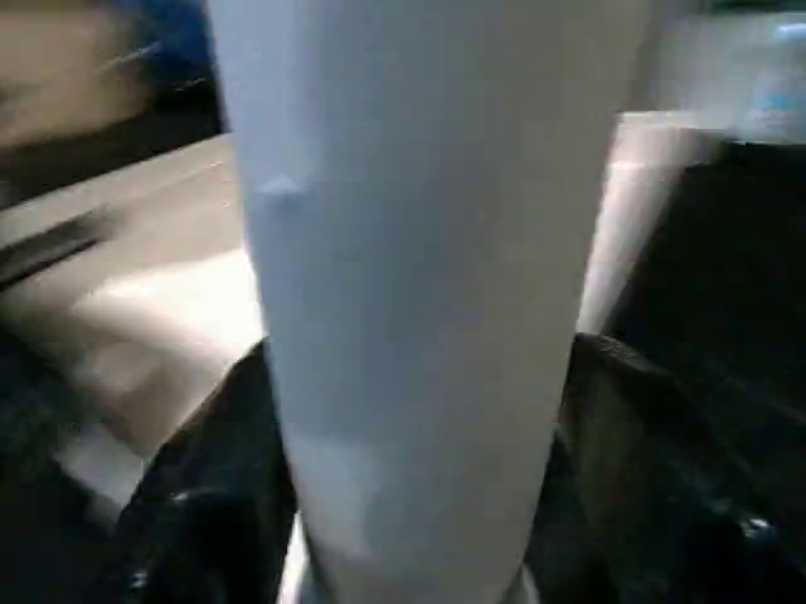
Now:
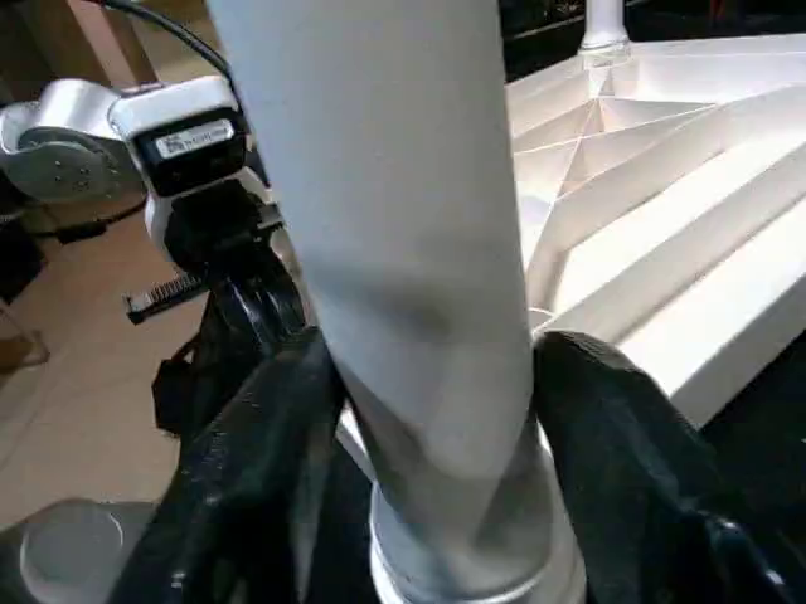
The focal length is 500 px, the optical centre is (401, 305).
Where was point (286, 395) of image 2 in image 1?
on the gripper
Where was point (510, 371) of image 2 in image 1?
moved
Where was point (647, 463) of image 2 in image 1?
on the gripper
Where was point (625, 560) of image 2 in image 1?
on the gripper
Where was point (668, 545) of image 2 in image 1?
on the gripper
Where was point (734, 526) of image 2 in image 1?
on the gripper
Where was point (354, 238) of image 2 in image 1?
moved
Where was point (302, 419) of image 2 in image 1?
on the gripper
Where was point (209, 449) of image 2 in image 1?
on the gripper
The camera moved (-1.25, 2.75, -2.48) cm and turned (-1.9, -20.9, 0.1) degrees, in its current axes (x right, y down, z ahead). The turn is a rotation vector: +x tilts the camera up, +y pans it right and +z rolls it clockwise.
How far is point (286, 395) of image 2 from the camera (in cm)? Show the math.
Match in image 1: it moves with the camera, so can't triangulate
Estimated depth ≈ 7.6 cm
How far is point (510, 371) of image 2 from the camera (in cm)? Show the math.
Match in image 1: it moved, so can't triangulate
Estimated depth ≈ 8.7 cm
